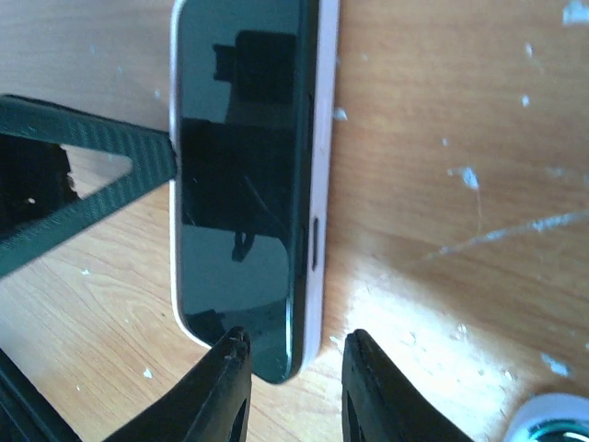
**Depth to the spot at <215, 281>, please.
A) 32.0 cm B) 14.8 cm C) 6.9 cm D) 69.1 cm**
B) 14.8 cm

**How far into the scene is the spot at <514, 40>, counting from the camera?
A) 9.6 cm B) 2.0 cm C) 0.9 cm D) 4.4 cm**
A) 9.6 cm

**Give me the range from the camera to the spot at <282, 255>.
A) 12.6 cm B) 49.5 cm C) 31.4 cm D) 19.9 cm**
A) 12.6 cm

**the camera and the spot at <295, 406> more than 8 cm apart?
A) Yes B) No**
A) Yes

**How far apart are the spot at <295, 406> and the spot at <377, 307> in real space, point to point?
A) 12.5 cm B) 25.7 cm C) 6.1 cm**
C) 6.1 cm

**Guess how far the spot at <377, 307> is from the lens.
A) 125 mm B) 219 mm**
A) 125 mm

